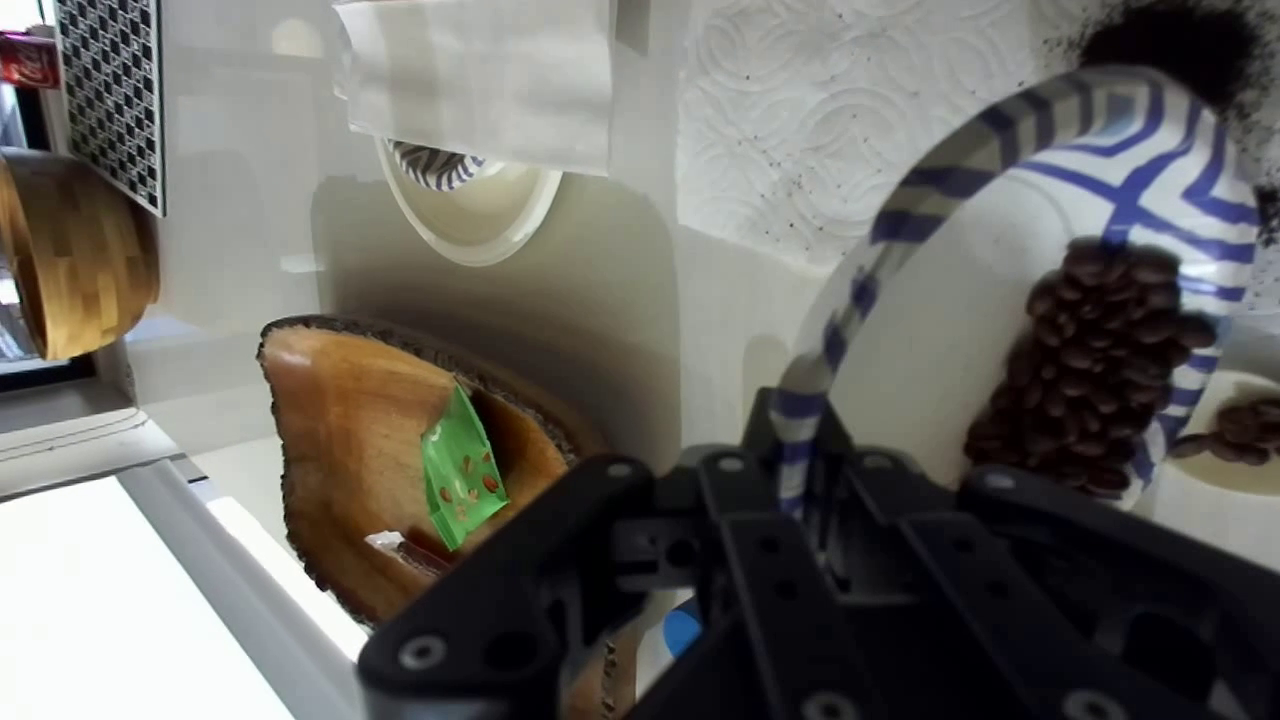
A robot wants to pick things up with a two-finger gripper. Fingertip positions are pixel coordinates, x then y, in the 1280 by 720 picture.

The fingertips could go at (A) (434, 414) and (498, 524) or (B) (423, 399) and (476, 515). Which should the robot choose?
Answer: A

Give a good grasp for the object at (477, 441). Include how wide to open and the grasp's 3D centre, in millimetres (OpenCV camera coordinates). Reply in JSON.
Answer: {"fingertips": [[435, 412], [490, 530]], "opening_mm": 90, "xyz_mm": [-126, 74, 504]}

